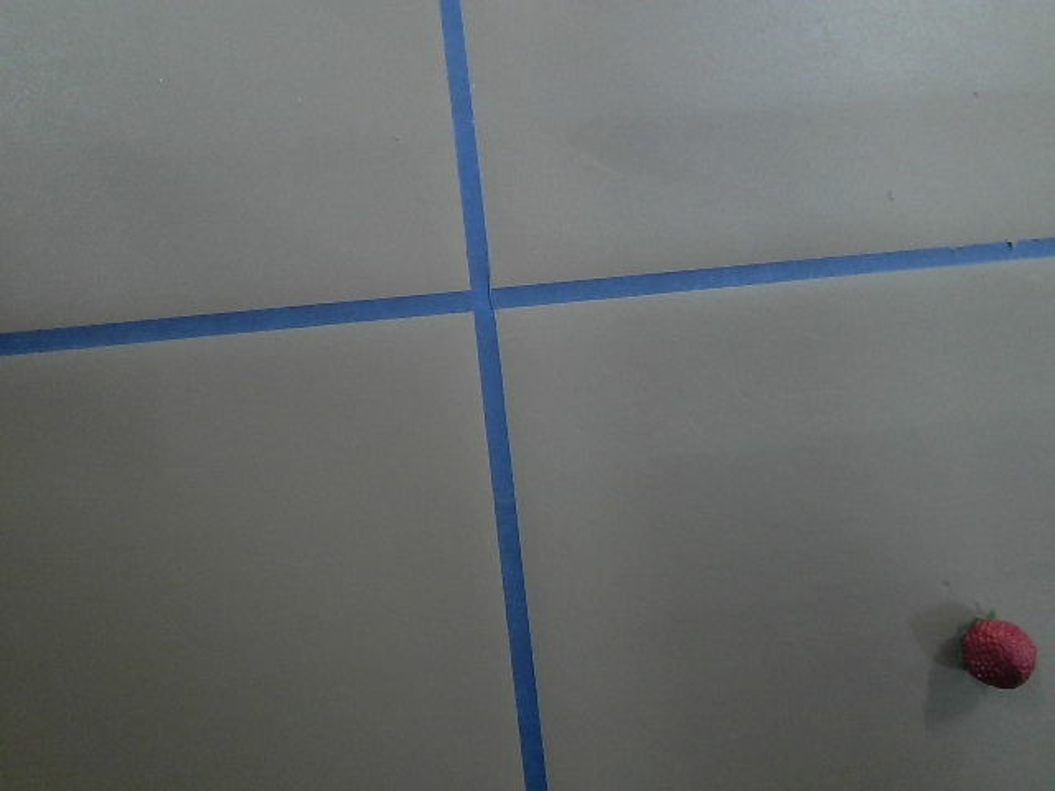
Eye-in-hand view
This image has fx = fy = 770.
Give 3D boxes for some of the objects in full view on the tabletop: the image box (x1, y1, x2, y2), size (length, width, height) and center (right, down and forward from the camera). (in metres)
- red strawberry: [961, 618, 1037, 689], [0.029, 0.022, 0.027], [0.213, 0.117, 0.350] m

